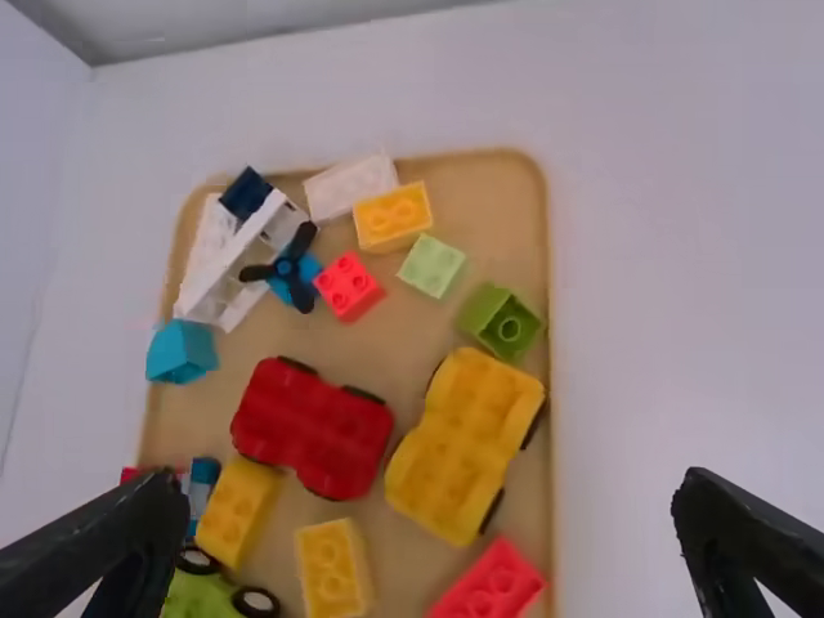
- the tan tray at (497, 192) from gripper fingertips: 25.5 cm.
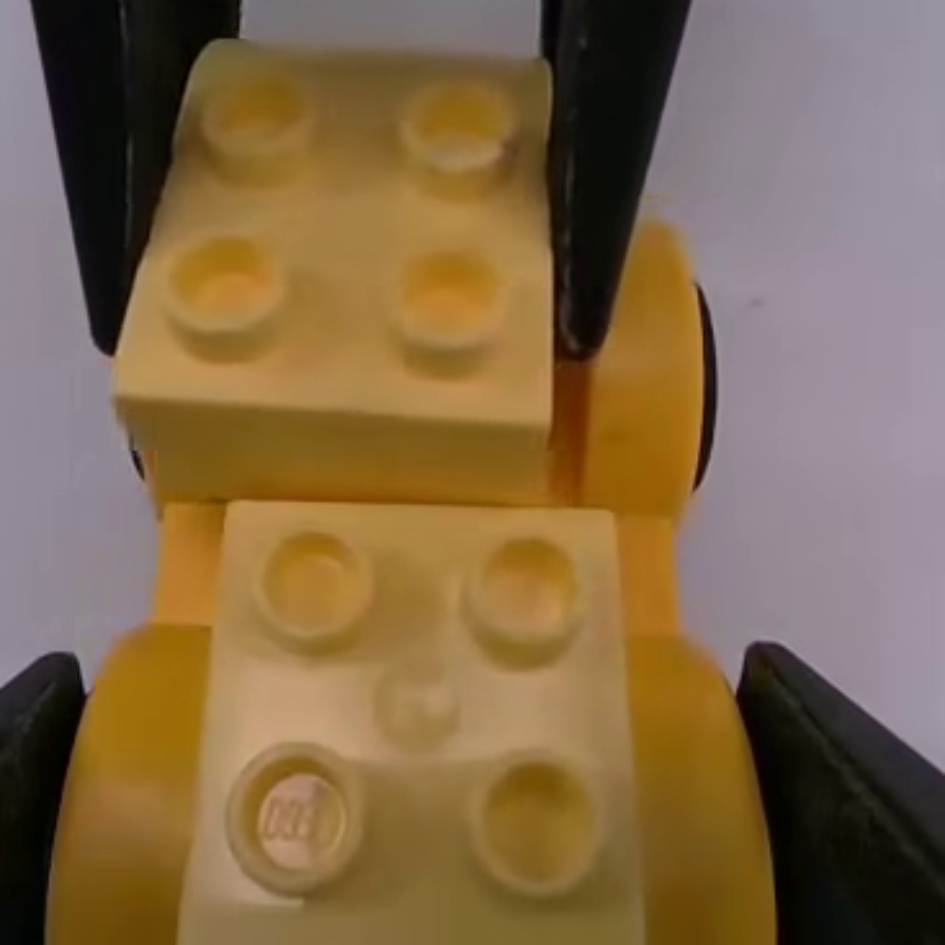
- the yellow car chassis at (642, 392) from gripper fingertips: 3.7 cm.
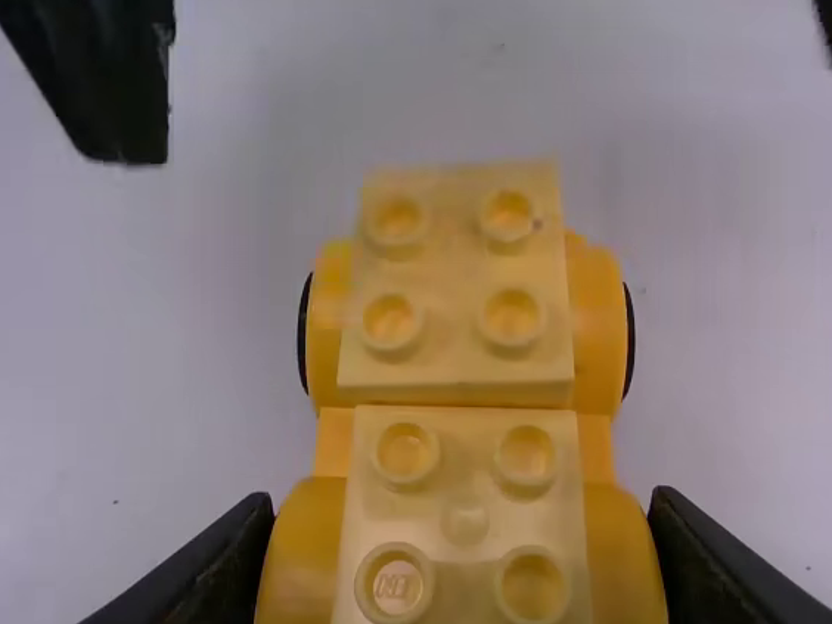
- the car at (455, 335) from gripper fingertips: 3.5 cm.
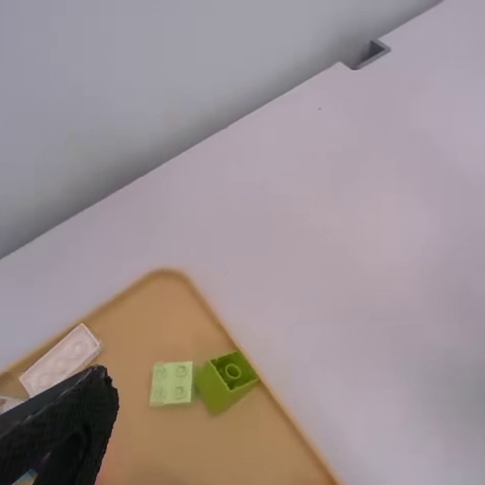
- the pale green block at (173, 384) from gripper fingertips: 25.2 cm.
